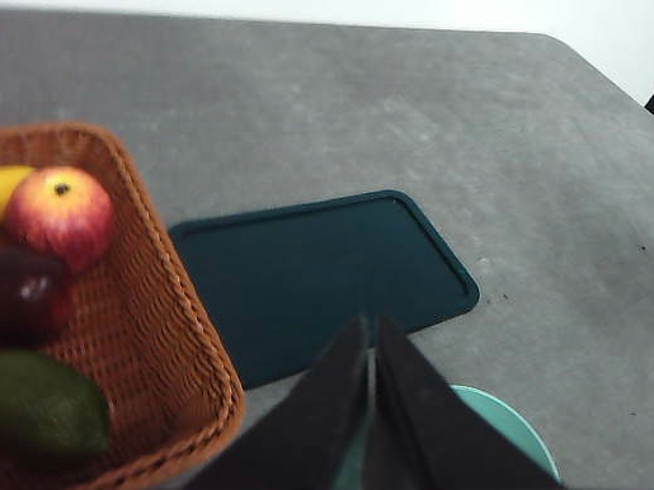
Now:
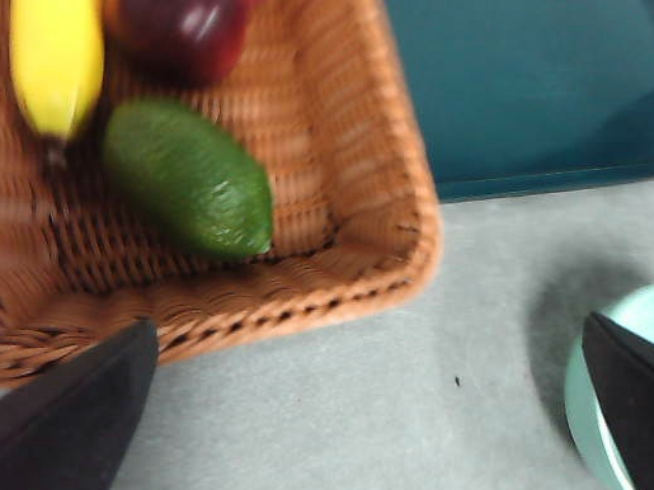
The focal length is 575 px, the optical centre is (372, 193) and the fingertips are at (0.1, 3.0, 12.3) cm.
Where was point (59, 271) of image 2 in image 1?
out of view
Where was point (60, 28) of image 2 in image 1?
out of view
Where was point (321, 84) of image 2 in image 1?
[140, 316]
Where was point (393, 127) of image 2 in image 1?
[192, 327]
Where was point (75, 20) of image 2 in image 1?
out of view
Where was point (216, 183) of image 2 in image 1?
[53, 396]
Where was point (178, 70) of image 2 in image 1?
[21, 330]
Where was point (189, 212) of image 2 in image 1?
[32, 424]
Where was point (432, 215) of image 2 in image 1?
[231, 380]
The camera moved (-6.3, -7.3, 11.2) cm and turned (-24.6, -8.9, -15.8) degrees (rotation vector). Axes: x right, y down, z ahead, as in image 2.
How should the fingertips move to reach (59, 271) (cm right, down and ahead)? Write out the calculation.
Same point in image 1: out of view, so can't triangulate
Depth by eye ~ 25.3 cm
Right of the camera = (x - centre x) * depth / focal length = (59 - 372) * 25.3 / 575 = -13.8 cm
Down from the camera = (y - centre y) * depth / focal length = (271 - 193) * 25.3 / 575 = 3.4 cm
From the fingertips = (right, down, depth) - fingertips = (-13.8, 3.4, 25.3) - (0.1, 3.0, 12.3) = (-13.9, 0.4, 13.0) cm
Is that point where the fingertips would close? no
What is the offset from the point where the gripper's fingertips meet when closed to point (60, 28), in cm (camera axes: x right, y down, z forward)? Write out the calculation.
Same point in image 1: out of view, so can't triangulate
Depth by eye ~ 24.5 cm
Right of the camera = (x - centre x) * depth / focal length = (60 - 372) * 24.5 / 575 = -13.3 cm
Down from the camera = (y - centre y) * depth / focal length = (28 - 193) * 24.5 / 575 = -7.0 cm
From the fingertips = (right, down, depth) - fingertips = (-13.3, -7.0, 24.5) - (0.1, 3.0, 12.3) = (-13.4, -10.0, 12.2) cm
Is that point where the fingertips would close? no
